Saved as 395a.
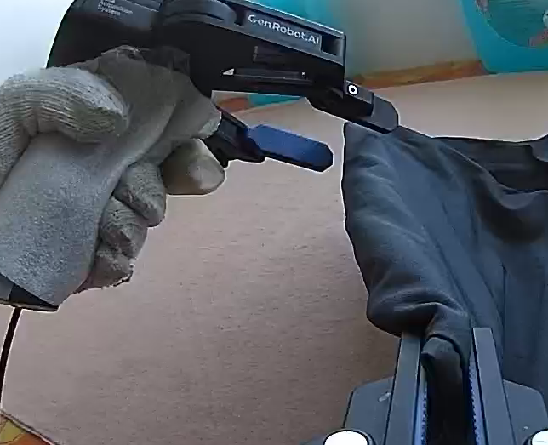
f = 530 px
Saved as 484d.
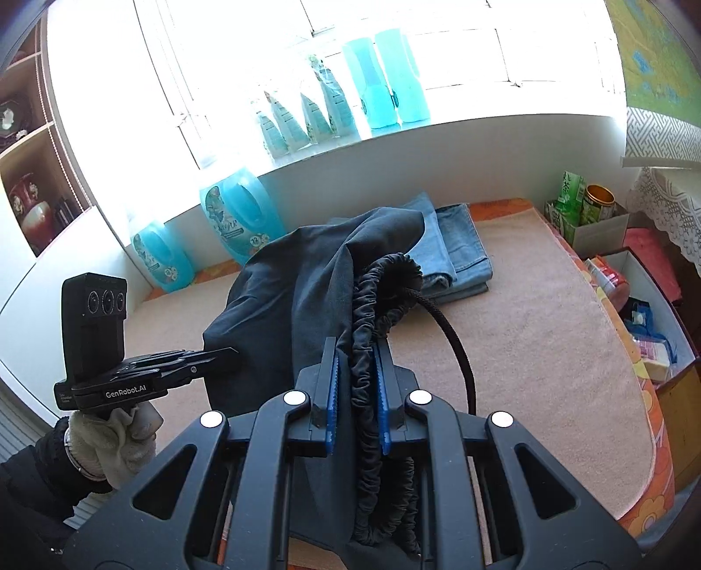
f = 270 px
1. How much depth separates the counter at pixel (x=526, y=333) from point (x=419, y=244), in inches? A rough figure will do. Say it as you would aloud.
four inches
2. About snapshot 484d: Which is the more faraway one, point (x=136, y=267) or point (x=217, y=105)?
point (x=217, y=105)
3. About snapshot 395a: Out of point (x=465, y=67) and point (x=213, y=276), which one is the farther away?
point (x=465, y=67)
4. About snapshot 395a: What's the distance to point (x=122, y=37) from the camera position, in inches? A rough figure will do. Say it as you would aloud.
eight inches
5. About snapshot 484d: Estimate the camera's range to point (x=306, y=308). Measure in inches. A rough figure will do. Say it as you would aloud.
six inches
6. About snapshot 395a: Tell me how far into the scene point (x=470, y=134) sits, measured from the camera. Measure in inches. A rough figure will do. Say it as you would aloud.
seventeen inches
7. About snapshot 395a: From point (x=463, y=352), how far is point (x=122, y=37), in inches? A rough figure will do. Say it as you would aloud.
seven inches
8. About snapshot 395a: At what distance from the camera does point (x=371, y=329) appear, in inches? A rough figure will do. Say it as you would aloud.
eleven inches
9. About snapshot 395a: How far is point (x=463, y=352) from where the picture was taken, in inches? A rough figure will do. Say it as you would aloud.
four inches
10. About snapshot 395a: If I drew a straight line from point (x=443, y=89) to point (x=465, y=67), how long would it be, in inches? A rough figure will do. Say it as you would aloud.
three inches
